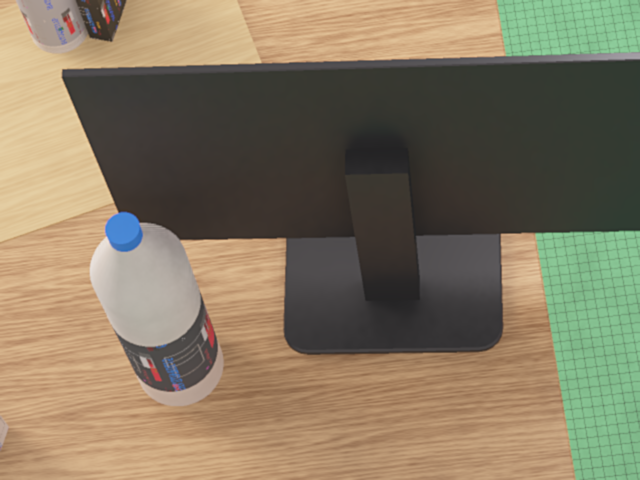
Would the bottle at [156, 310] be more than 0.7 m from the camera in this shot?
Yes
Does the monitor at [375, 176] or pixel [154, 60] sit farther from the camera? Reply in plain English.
Out of the monitor at [375, 176] and pixel [154, 60], the one further from the camera is pixel [154, 60].
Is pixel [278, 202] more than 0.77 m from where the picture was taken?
Yes
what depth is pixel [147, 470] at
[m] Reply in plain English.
Relative to the camera, pixel [147, 470] sits at a depth of 1.75 m.
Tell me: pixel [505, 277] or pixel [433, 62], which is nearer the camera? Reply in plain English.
Of pixel [505, 277] and pixel [433, 62], the shallower in depth is pixel [433, 62].
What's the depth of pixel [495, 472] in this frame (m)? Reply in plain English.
Pixel [495, 472] lies at roughly 1.72 m from the camera.
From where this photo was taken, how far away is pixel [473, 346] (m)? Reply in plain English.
Pixel [473, 346] is at a depth of 1.77 m.
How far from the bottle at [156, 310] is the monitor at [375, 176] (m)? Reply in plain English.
The bottle at [156, 310] lies at a distance from the monitor at [375, 176] of about 0.23 m.
